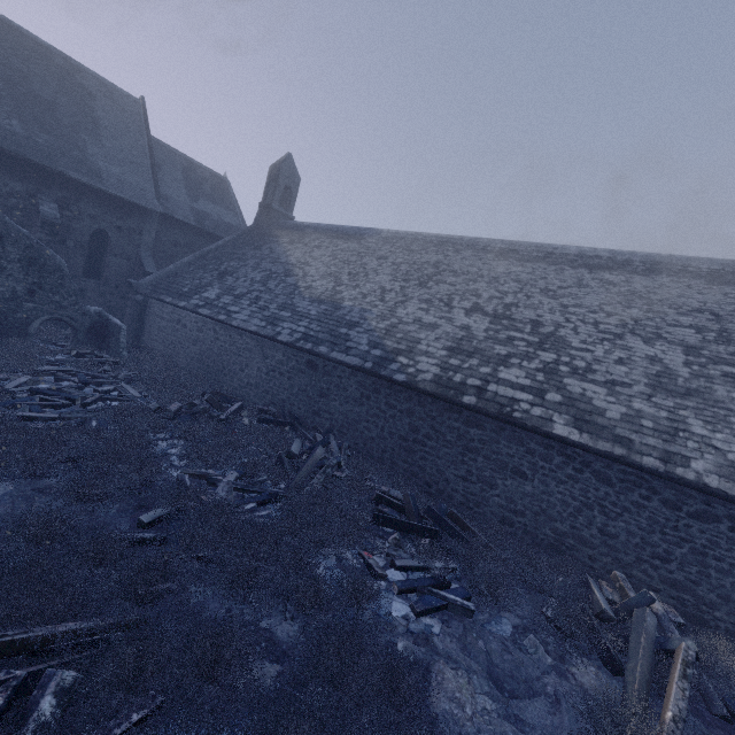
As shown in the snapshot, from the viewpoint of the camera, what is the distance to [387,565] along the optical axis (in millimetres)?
6625

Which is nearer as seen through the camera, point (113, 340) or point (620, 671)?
point (620, 671)

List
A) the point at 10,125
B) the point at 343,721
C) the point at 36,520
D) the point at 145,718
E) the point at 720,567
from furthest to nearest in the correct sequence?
the point at 10,125, the point at 720,567, the point at 36,520, the point at 343,721, the point at 145,718

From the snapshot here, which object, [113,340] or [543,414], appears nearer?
[543,414]

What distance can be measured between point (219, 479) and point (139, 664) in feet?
13.5

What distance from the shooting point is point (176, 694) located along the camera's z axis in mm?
3541

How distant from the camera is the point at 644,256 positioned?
1273 cm

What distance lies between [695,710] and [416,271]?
13319 mm

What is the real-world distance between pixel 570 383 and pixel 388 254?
10154 mm

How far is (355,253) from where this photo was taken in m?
17.2

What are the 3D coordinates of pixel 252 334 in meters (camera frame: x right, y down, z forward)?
(-4.41, -1.25, 14.04)

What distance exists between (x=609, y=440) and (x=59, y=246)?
22.7 metres

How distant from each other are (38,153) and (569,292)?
2211cm

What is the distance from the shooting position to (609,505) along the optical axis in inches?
300

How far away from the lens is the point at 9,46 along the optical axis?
16.4m

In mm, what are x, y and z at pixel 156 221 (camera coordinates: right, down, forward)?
(-11531, -8012, 20109)

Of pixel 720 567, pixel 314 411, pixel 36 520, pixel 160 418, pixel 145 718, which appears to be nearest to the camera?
pixel 145 718

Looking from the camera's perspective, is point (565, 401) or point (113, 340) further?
point (113, 340)

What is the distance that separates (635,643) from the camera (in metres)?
5.62

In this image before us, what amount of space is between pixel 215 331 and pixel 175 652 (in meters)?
13.0

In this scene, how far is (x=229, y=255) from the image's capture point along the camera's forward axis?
19.9 metres

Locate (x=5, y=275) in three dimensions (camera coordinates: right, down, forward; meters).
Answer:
(-12.45, -3.18, 12.62)

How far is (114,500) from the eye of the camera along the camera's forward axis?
6371 millimetres
